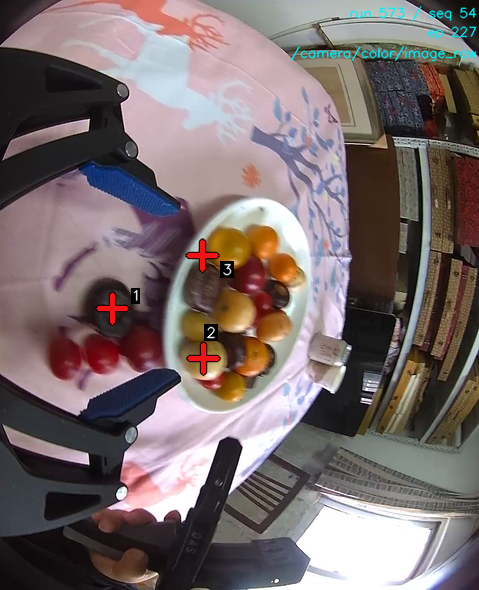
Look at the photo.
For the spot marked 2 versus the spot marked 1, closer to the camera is the spot marked 1.
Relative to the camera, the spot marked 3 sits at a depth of 20 cm.
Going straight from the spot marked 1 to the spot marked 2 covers 9 cm.
